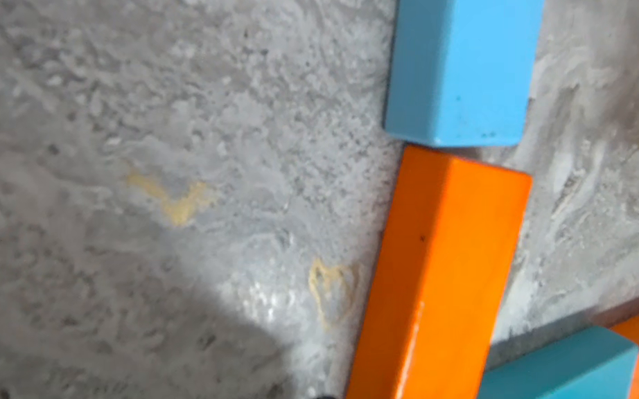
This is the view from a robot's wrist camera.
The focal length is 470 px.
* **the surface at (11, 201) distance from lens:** 6.3 cm
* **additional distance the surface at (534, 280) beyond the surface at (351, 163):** 5.3 cm
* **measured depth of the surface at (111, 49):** 6.5 cm
